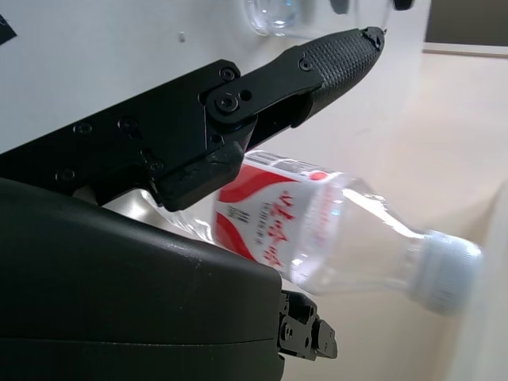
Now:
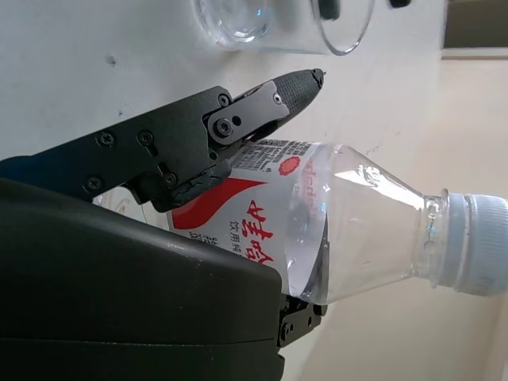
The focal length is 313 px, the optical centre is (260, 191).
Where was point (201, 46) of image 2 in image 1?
[243, 30]
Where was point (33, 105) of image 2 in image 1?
[127, 72]
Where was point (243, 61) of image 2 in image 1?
[272, 45]
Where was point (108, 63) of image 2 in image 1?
[178, 41]
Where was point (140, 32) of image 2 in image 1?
[202, 15]
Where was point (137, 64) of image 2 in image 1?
[198, 43]
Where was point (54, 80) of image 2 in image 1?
[141, 53]
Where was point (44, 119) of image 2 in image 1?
[133, 85]
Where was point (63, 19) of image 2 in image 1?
[152, 2]
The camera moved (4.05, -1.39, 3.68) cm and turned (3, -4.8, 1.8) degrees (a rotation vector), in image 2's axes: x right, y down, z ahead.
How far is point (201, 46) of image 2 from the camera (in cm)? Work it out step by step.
In image 1: (243, 30)
Lens distortion: small
Corrected for the turn = (243, 30) rotated by (-3, 4.8, -1.8) degrees = (265, 51)
Shift in x = 265 − 201 = 64 px
Pixels from centre = 265 − 260 = 5 px
Depth = (focal length × move right − pixels from centre × move ahead) / shift = (313 × 4.05 − 5 × 3.68) / 64 = (1267.65 − 18.4) / 64 = 1249.25 / 64 = 19.5 cm
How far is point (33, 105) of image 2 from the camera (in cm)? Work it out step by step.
In image 1: (127, 72)
Lens distortion: small
Corrected for the turn = (127, 72) rotated by (-3, 4.8, -1.8) degrees = (156, 97)
Shift in x = 156 − 33 = 123 px
Pixels from centre = 156 − 260 = -104 px
Depth = (focal length × move right − pixels from centre × move ahead) / shift = (313 × 4.05 − (-104) × 3.68) / 123 = (1267.65 − (-382.72)) / 123 = 1650.37 / 123 = 13.4 cm
